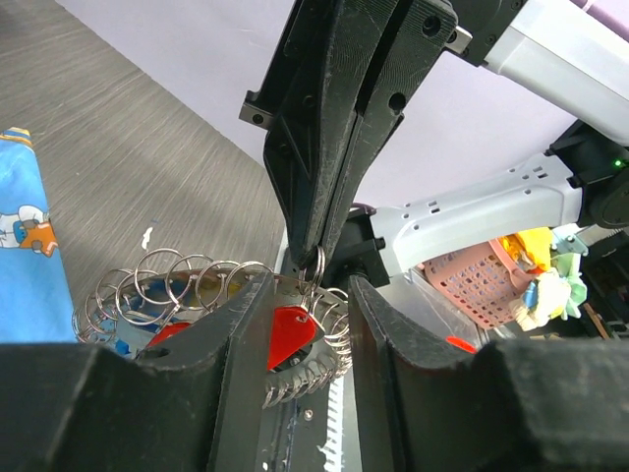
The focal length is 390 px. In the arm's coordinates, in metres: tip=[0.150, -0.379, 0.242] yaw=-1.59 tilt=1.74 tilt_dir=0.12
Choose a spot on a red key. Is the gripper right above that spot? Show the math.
Red key: pixel (293, 331)
Going straight down, the gripper lands at: (96, 466)
Error right in the picture ≈ 0.010 m
Error up in the picture ≈ -0.007 m (as if seen from straight overhead; perspective puts the point's pixel above the landing spot)
Picture right, in the arm's axes = (cos(yaw), sin(yaw)) = (cos(-1.59), sin(-1.59)) = (-0.019, -1.000)
Picture up, in the arm's axes = (-sin(yaw), cos(yaw)) = (1.000, -0.019)
Move = error right × picture right + error up × picture up = 0.010 × (-0.019, -1.000) + (-0.007) × (1.000, -0.019) = (-0.007, -0.010) m
Goal = tip + move = (0.150, -0.379) + (-0.007, -0.010) = (0.143, -0.389) m
Length of the move = √((-0.007)² + (-0.010)²) = 0.012 m
Lined up (within 0.02 m)? 0.012 < 0.02, so yes
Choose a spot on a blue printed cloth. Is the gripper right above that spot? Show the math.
Blue printed cloth: pixel (35, 304)
Going straight down, the gripper lands at: (96, 466)
Error right in the picture ≈ -0.088 m
Error up in the picture ≈ 0.083 m
Picture right, in the arm's axes = (cos(yaw), sin(yaw)) = (cos(-1.59), sin(-1.59)) = (-0.019, -1.000)
Picture up, in the arm's axes = (-sin(yaw), cos(yaw)) = (1.000, -0.019)
Move = error right × picture right + error up × picture up = -0.088 × (-0.019, -1.000) + 0.083 × (1.000, -0.019) = (0.085, 0.086) m
Goal = tip + move = (0.150, -0.379) + (0.085, 0.086) = (0.235, -0.293) m
Length of the move = √(0.085² + 0.086²) = 0.121 m
Lined up (within 0.02 m)? 0.121 ≥ 0.02, so no
